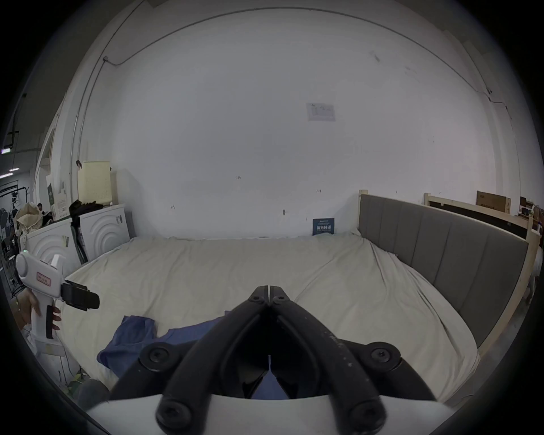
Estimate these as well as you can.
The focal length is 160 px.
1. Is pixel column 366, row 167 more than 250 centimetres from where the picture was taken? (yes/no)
No
